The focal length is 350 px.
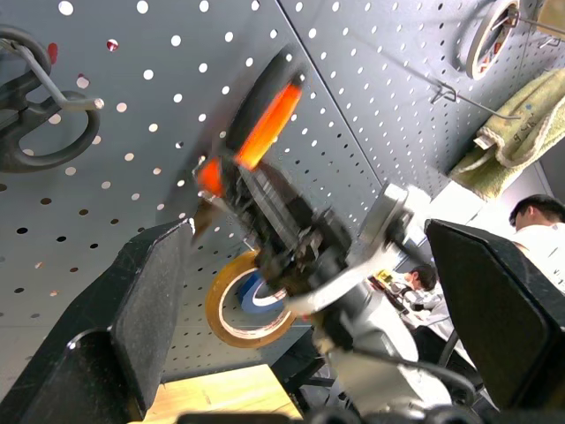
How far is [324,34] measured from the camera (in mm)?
269

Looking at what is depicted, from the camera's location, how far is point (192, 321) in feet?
1.396

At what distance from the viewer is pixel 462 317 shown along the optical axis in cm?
8.9

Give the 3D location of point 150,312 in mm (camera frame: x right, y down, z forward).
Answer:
(-28, 21, 75)

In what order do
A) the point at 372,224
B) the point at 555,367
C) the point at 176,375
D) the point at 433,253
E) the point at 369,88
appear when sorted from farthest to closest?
the point at 176,375
the point at 369,88
the point at 372,224
the point at 433,253
the point at 555,367

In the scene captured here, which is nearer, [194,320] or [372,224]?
[372,224]

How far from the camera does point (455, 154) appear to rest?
2.376ft

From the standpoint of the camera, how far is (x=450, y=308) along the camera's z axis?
9.5 cm

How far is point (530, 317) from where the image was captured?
65 millimetres

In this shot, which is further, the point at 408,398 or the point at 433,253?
the point at 408,398

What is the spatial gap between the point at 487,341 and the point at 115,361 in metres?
0.079

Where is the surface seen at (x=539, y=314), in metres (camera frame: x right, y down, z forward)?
(0.047, 0.019, 0.063)

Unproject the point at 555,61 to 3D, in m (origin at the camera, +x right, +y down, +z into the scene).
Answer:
(0.628, -0.349, 0.789)

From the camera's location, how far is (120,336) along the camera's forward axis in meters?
0.062

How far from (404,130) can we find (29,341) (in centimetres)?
47.8

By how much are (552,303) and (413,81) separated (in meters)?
0.405

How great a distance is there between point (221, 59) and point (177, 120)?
0.049 metres

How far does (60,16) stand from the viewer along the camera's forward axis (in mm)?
156

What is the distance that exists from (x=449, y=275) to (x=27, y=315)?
0.293 metres

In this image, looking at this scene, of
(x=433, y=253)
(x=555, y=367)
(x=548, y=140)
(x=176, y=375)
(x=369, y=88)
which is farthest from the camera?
(x=548, y=140)

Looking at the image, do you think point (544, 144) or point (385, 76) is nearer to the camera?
point (385, 76)

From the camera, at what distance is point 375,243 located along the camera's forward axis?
194 mm

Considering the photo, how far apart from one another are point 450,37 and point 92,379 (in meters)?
0.479
